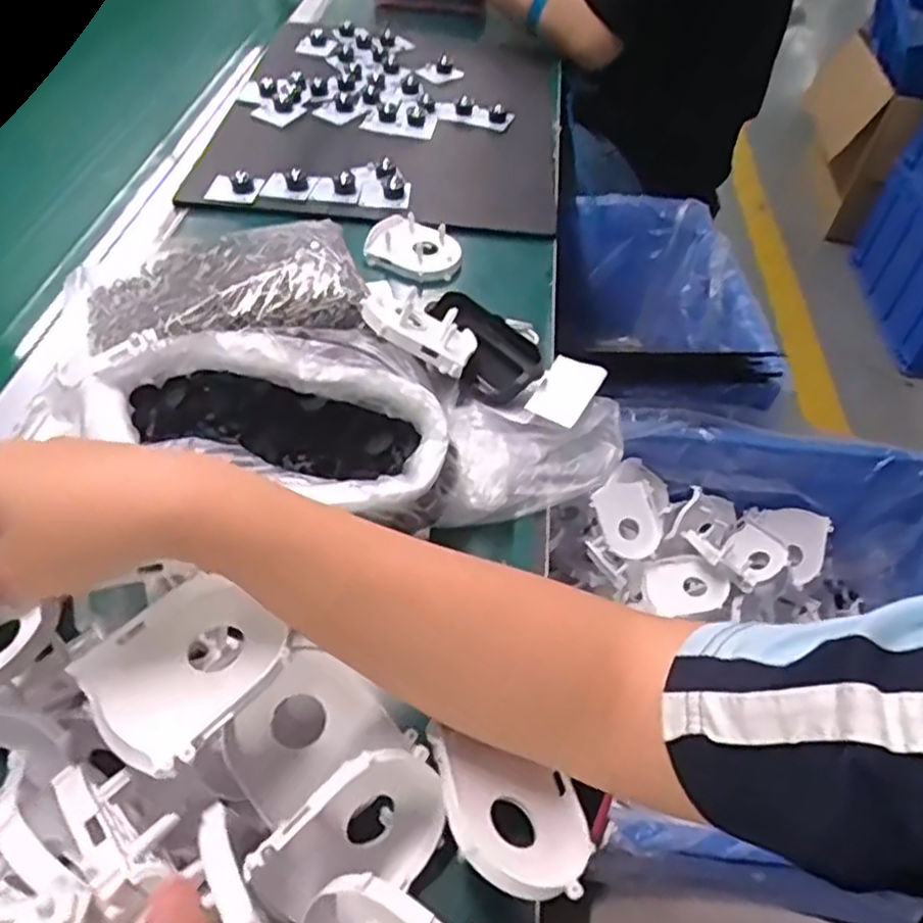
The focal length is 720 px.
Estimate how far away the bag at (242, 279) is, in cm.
55.4
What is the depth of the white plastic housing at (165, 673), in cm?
29.7
